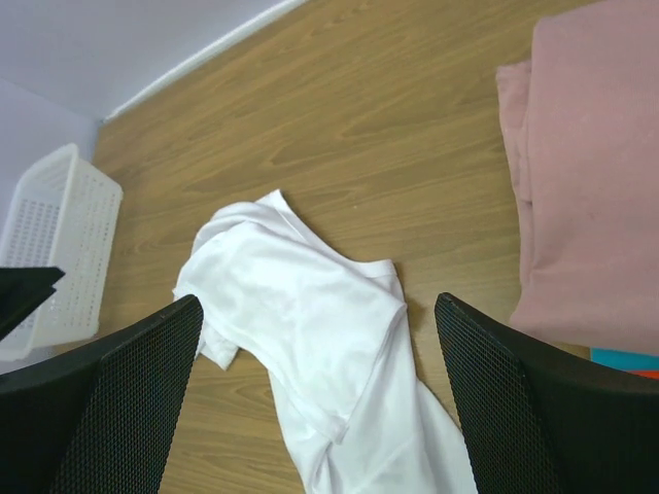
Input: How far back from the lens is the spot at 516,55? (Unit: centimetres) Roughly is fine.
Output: 36cm
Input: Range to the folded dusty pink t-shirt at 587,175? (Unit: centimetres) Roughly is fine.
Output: 22cm
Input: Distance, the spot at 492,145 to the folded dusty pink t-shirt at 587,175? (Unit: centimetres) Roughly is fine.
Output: 13cm
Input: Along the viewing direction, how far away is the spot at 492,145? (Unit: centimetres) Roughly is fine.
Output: 35cm
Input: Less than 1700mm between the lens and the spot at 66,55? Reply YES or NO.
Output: YES
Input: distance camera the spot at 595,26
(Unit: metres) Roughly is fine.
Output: 0.24m
